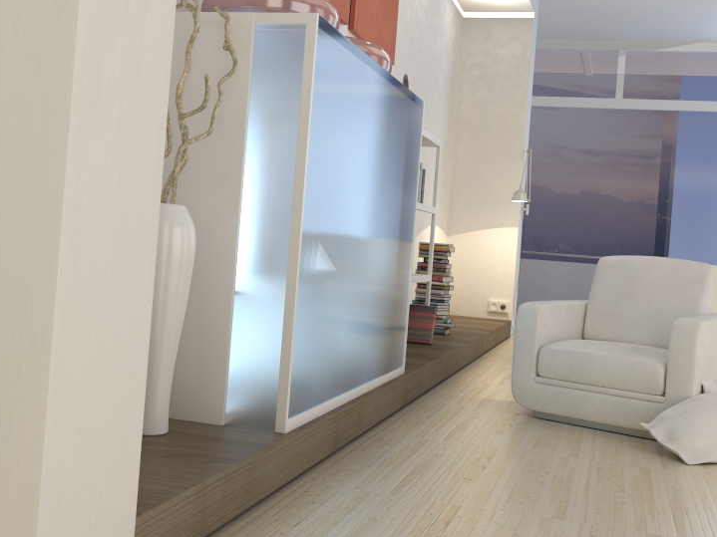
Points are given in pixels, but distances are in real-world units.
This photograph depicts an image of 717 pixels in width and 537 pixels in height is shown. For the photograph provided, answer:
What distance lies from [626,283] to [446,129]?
3994 mm

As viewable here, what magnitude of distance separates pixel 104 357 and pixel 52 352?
17cm

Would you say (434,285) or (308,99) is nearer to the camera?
(308,99)

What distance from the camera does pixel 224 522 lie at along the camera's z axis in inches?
96.8

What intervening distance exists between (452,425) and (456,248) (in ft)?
16.1

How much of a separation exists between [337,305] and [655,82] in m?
16.2

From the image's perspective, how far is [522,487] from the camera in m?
3.10

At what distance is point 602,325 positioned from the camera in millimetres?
4789

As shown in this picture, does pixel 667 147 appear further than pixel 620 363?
Yes

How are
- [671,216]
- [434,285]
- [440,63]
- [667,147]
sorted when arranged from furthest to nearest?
1. [667,147]
2. [671,216]
3. [440,63]
4. [434,285]

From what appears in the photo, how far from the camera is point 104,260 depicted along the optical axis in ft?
5.84

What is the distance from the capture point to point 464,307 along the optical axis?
349 inches

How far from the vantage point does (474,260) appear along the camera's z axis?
884cm

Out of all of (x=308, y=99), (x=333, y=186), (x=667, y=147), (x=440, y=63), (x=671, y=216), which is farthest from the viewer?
(x=667, y=147)

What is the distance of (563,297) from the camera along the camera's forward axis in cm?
1220

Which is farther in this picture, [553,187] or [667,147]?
[667,147]

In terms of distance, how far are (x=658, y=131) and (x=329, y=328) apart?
1566 centimetres

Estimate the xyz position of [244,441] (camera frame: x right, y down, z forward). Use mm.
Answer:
(-354, 540, 2791)

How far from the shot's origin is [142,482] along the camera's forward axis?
2.27m

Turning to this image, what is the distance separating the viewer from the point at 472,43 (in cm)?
883

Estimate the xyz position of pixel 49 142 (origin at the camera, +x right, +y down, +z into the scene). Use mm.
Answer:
(-572, -233, 1647)

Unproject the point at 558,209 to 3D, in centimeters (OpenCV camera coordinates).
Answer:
(379, -111, 1657)

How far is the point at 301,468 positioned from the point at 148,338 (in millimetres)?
1218
